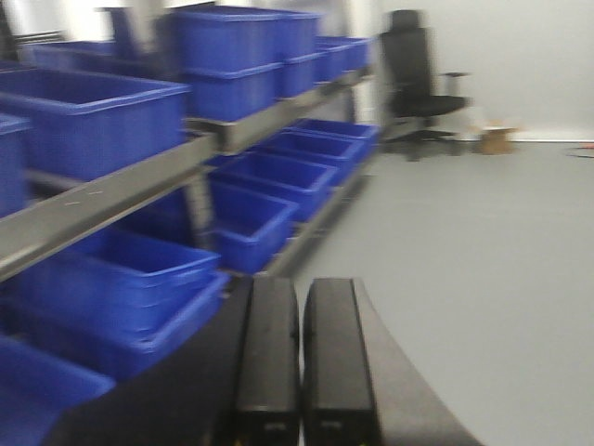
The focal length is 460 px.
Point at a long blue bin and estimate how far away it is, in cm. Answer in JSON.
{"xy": [246, 242], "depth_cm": 153.9}
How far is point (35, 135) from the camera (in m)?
0.982
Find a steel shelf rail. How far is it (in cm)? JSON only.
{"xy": [38, 231], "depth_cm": 84.6}
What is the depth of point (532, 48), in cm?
356.5
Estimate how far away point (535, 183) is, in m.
2.807
